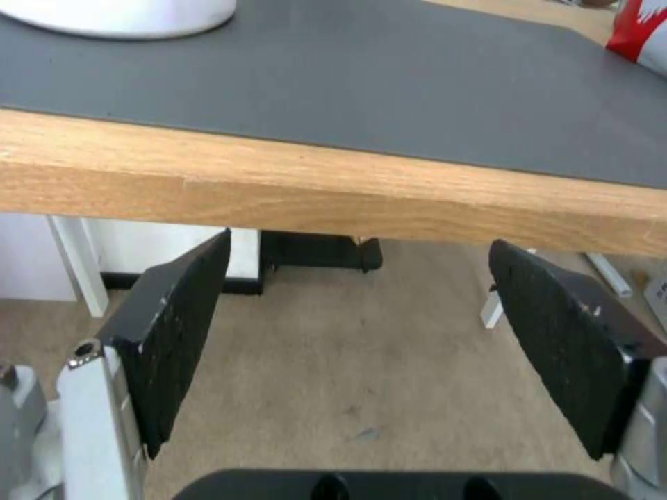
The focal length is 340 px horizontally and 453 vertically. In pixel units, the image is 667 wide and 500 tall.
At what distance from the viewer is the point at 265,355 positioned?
0.901 m

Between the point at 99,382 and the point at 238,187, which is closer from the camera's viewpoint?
the point at 99,382

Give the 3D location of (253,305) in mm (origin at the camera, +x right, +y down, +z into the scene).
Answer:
(-233, 117, 1005)

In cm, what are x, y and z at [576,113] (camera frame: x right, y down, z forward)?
(20.2, -8.7, 27.9)

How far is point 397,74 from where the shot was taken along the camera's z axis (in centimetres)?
27.7

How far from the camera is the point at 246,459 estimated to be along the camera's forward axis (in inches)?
29.10

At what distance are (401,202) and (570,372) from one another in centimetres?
9.6

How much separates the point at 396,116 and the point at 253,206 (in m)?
0.112

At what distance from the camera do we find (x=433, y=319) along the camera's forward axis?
104.0 cm

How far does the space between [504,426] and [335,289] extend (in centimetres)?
53.5

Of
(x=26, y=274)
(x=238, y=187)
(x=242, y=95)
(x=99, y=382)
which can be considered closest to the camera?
(x=99, y=382)

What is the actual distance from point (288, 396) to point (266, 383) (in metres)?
0.063

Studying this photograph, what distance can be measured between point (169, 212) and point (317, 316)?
2.815 ft

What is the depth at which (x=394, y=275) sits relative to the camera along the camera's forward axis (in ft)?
3.762

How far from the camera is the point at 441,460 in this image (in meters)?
0.776

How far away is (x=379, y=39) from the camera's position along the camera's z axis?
33.3 cm

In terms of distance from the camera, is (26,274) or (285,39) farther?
(26,274)

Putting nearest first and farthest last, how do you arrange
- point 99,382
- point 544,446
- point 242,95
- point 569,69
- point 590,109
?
point 99,382, point 242,95, point 590,109, point 569,69, point 544,446

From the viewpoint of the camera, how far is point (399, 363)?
92.7 cm

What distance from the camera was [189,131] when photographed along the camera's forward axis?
178mm

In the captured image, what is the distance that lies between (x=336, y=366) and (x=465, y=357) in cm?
37.1

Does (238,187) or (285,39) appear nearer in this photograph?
(238,187)

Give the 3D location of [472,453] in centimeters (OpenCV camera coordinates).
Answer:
(32.0, 34.6, 77.5)
